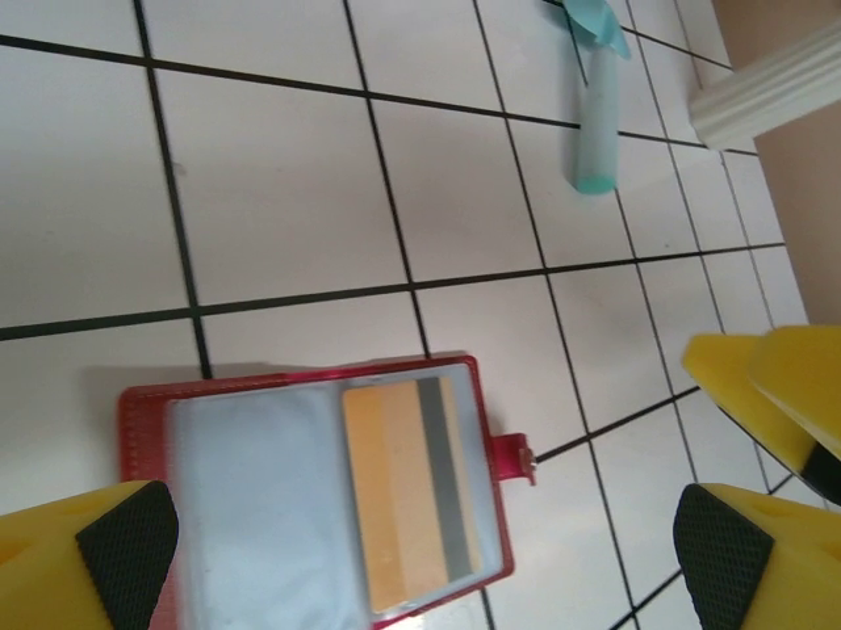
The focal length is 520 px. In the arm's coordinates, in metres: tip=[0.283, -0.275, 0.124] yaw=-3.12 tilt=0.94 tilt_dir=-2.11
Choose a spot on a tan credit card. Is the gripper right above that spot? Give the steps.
Tan credit card: pixel (404, 436)
Spot straight below the gripper: (240, 490)
Gap right in the picture ≈ 0.066 m
Gap up in the picture ≈ 0.021 m
Picture right, in the arm's axes = (cos(yaw), sin(yaw)) = (cos(-3.12), sin(-3.12)) = (-1.000, -0.022)
Picture up, in the arm's axes = (-sin(yaw), cos(yaw)) = (0.022, -1.000)
Move = gap right · picture right + gap up · picture up = 0.066 · (-1.000, -0.022) + 0.021 · (0.022, -1.000) = (-0.066, -0.022) m
New position = tip + move = (0.283, -0.275) + (-0.066, -0.022) = (0.217, -0.297) m
Distance to move = √((-0.066)² + (-0.022)²) = 0.070 m
Lined up (within 0.02 m)? 0.070 ≥ 0.02, so no
